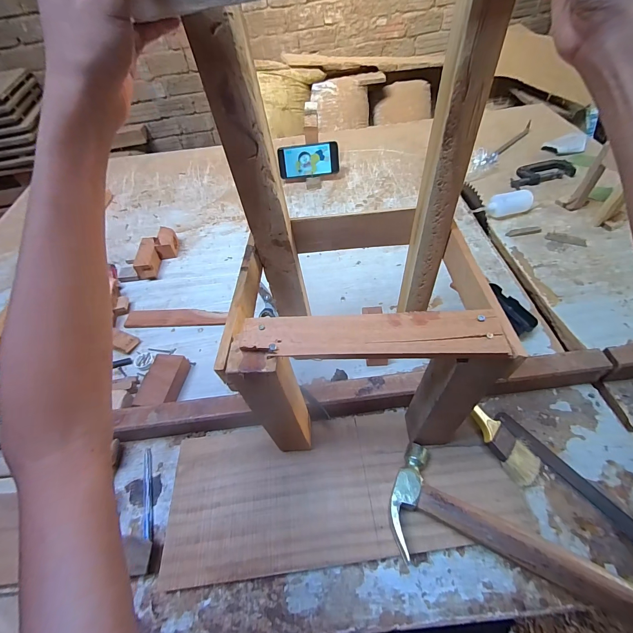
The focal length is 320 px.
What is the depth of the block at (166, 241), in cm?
73.2
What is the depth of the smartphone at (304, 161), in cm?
86.8
